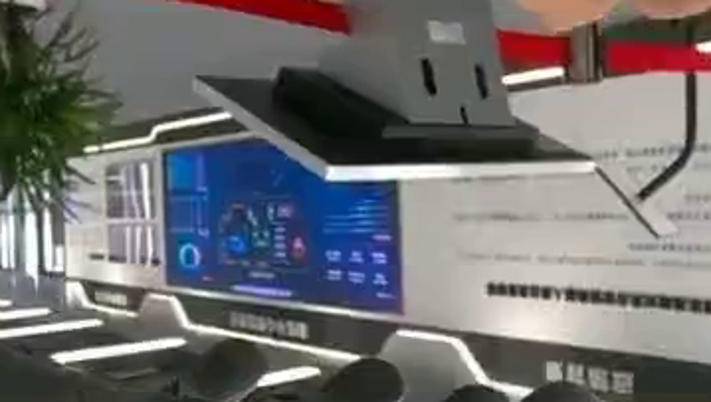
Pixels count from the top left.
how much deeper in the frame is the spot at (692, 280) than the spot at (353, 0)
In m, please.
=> 3.67 m
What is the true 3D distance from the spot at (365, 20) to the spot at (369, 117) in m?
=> 0.14 m
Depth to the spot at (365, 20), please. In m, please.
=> 1.09 m
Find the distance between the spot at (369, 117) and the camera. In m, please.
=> 1.04 m
